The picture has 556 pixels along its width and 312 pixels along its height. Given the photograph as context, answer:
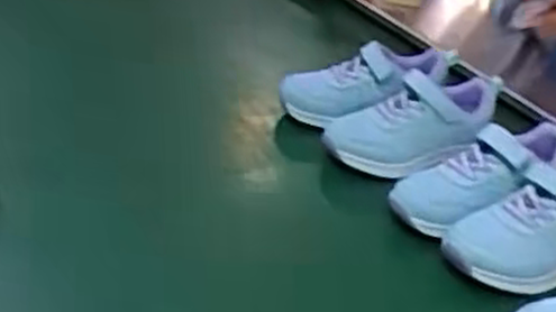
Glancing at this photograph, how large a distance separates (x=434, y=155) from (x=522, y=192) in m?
0.099

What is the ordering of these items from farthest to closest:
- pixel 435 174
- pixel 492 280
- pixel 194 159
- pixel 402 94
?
pixel 194 159
pixel 402 94
pixel 435 174
pixel 492 280

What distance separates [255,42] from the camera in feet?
4.648

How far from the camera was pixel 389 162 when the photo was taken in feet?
2.781

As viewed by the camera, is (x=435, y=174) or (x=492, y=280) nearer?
(x=492, y=280)

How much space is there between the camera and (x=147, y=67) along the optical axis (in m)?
1.664

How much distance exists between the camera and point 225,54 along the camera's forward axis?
1523mm

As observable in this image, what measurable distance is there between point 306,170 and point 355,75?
119mm

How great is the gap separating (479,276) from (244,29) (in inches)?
31.66

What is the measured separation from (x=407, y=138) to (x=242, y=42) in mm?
654

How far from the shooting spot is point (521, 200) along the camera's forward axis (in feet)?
2.444

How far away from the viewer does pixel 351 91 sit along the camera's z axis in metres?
0.906

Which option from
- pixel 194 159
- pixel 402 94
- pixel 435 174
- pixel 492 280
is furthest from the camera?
pixel 194 159

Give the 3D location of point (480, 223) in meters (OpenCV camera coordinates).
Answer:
(0.167, 0.056, 0.750)

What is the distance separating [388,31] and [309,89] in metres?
0.257

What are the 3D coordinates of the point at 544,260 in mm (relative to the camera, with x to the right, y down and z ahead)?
(213, 84, 731)

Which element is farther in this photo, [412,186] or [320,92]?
[320,92]

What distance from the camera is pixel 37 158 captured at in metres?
1.844

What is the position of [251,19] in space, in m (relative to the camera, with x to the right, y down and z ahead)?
(-0.043, -0.217, 1.416)

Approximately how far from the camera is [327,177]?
86.7 cm

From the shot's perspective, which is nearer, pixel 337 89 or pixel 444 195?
pixel 444 195

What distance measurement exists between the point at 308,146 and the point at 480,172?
202mm

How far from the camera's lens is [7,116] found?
5.999ft
